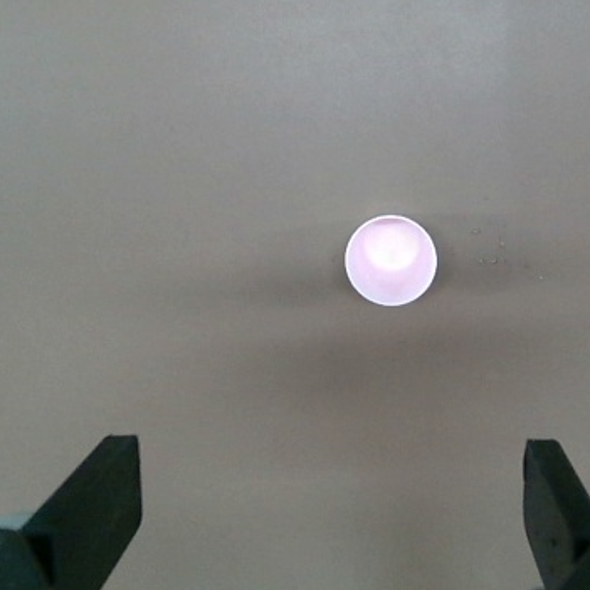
The span of the pink cup from edge to edge is 80 millimeters.
The distance between the camera and the pink cup comes out to 595 millimeters.
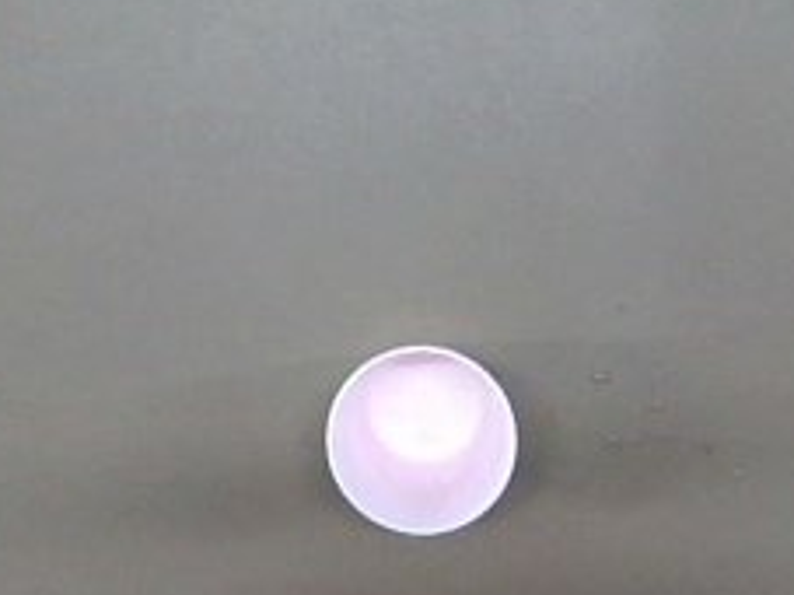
The distance between the camera and the pink cup comes out to 597 millimeters.
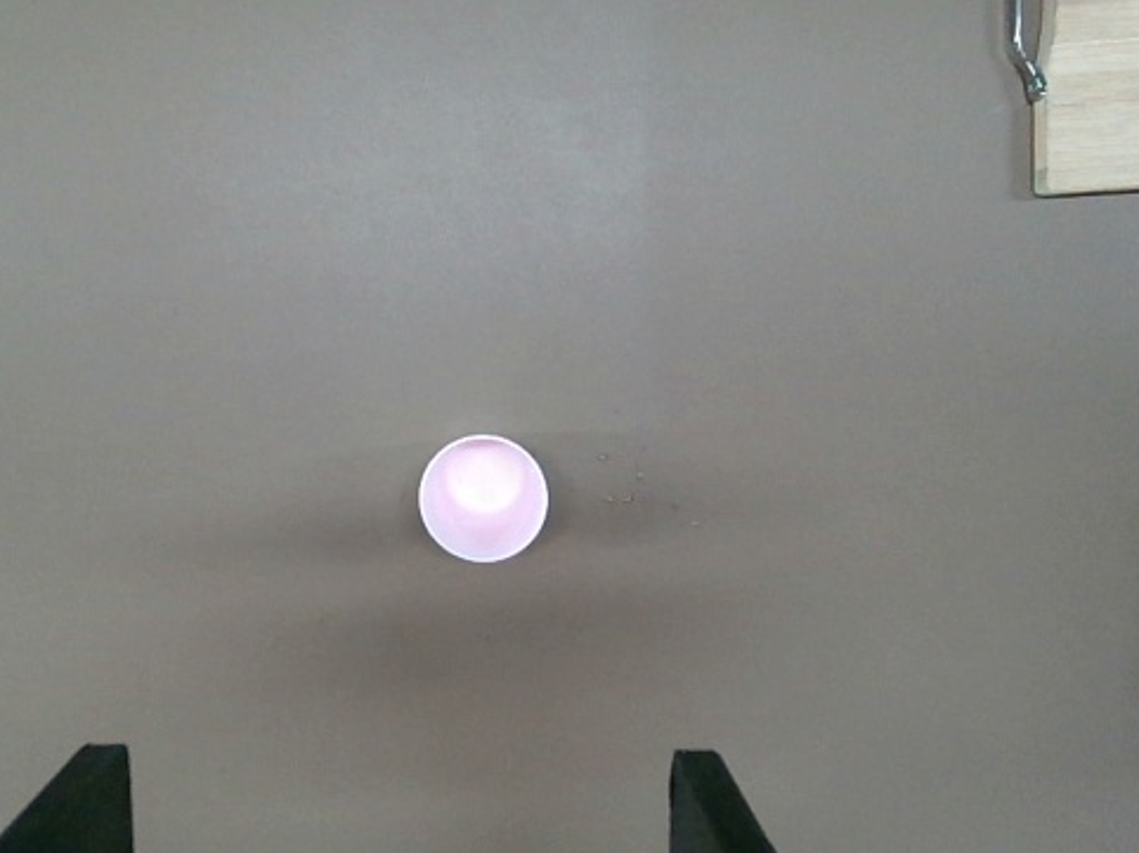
The distance between the camera and the pink cup comes out to 596 millimeters.
